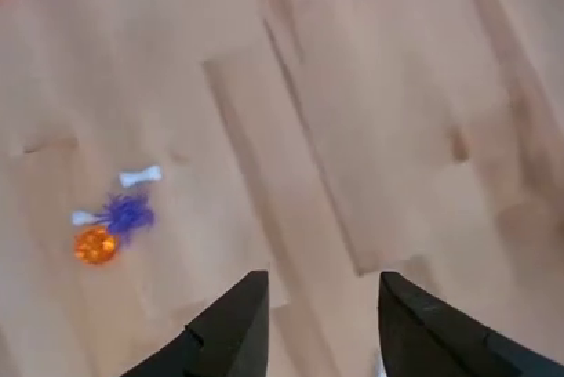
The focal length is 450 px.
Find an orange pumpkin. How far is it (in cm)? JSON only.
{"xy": [94, 242], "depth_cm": 27.0}
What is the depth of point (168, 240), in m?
0.274
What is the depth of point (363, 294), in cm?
27.3
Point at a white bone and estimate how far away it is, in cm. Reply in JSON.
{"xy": [149, 176], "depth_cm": 27.1}
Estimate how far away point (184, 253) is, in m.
0.275
